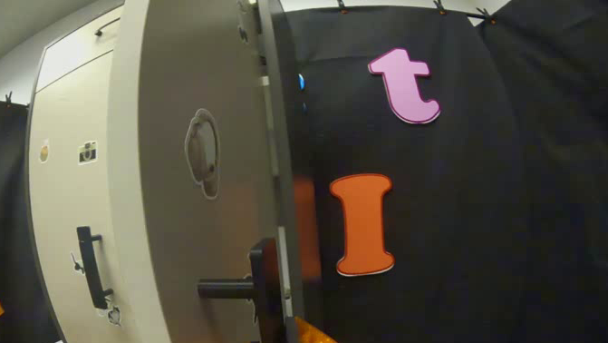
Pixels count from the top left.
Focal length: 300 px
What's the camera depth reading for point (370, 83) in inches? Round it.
29 inches

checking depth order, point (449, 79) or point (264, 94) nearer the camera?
Point (264, 94)

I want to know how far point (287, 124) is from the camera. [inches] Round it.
13 inches

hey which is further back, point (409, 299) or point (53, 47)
Point (409, 299)

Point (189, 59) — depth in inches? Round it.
6 inches

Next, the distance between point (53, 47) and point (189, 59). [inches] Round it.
21 inches

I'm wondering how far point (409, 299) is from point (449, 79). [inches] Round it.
27 inches

